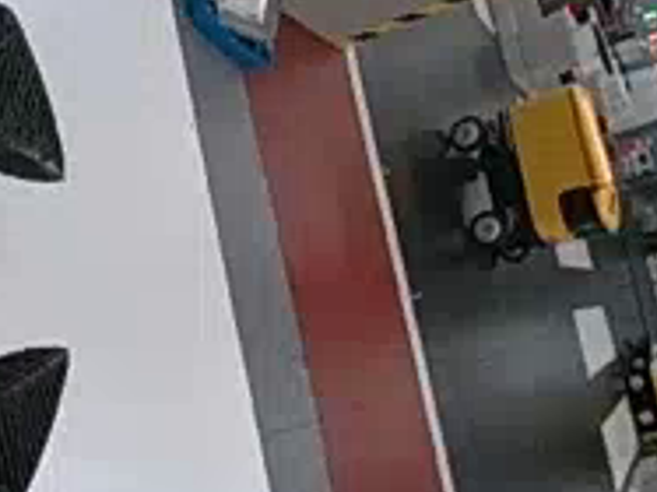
What's the distance to point column 483, row 65 from the camera position? [m] Number only. 5.64
Give me the depth of point column 121, row 149. [m] Number only. 0.36
What's the spatial distance between point column 100, row 219 and point column 121, row 149? [m] Number only. 0.04
is point column 328, row 100 behind point column 230, row 138 depth-wise yep
distance from camera to point column 339, row 311? [m] Number only. 2.40
Report the point-to-point distance between point column 483, row 65 and point column 230, row 138. [m] Number only. 3.97
Does the camera see point column 244, row 89 at a greater distance than point column 100, row 219? yep
